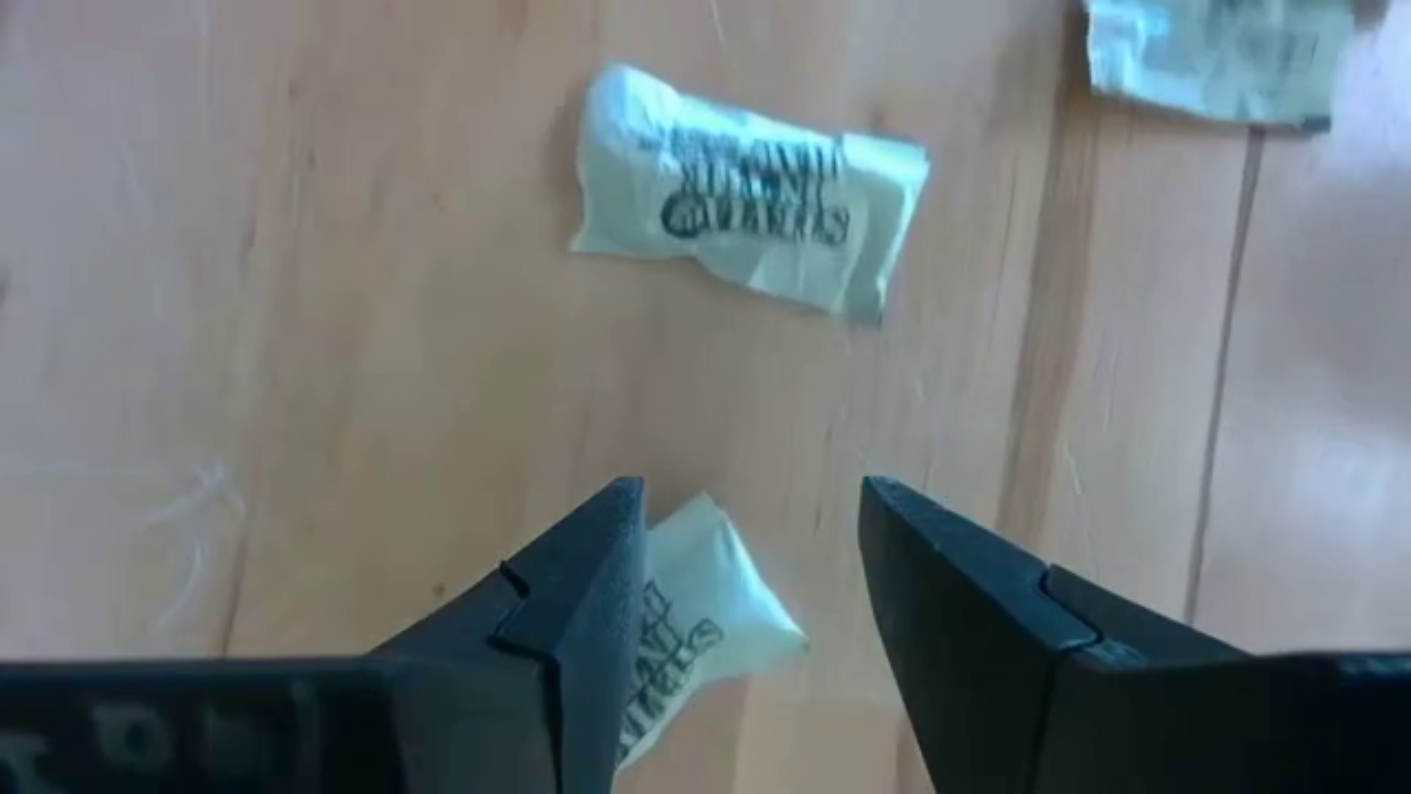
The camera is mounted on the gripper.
the packet at <761, 197> measured width: 29 millimeters
the packet at <761, 197> tip-to-tip length: 59 millimeters
